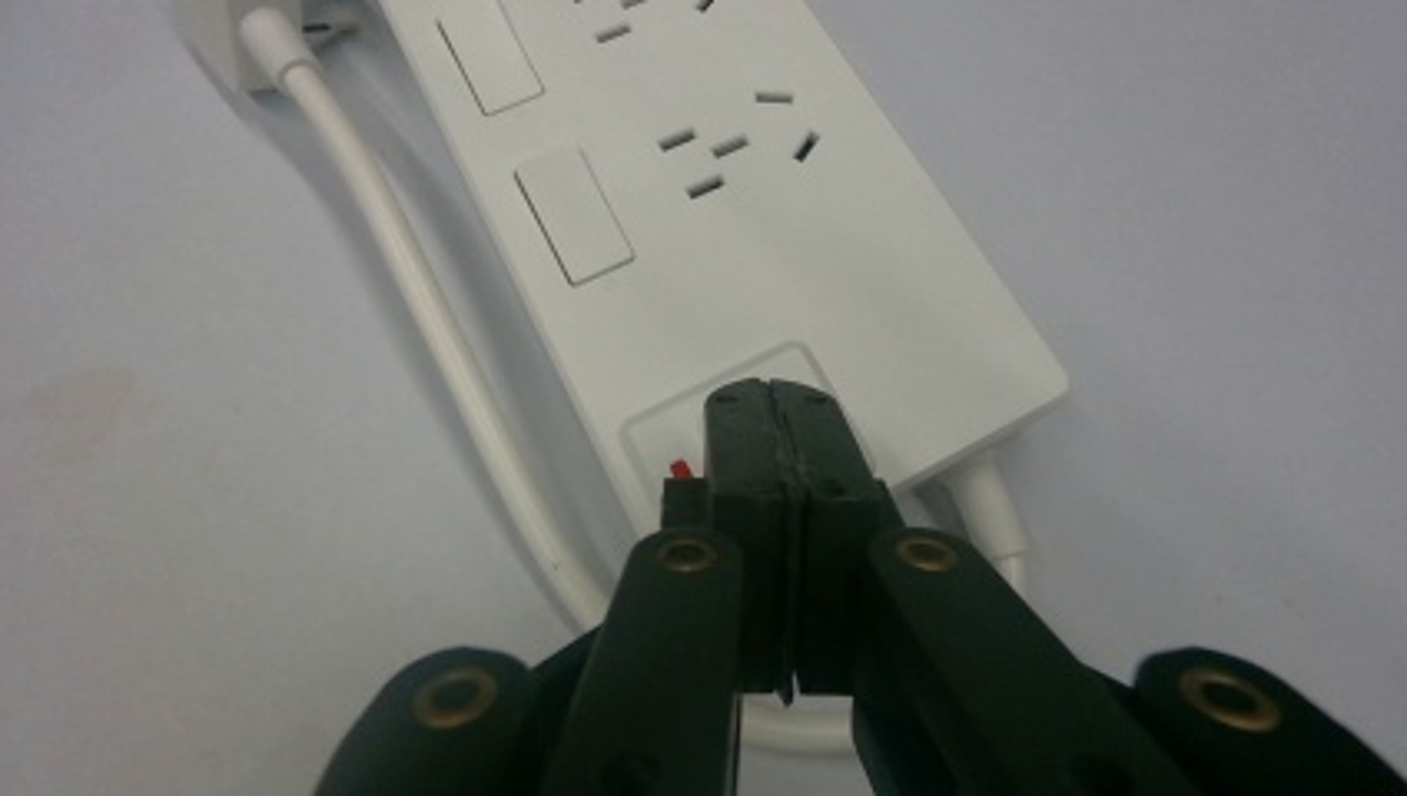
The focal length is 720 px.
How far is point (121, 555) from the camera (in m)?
0.14
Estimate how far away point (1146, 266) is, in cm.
16.8
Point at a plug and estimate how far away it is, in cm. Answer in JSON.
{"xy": [220, 51], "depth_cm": 16.2}
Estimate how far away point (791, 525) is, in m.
0.07
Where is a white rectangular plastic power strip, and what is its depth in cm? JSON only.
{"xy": [731, 237], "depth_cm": 13.7}
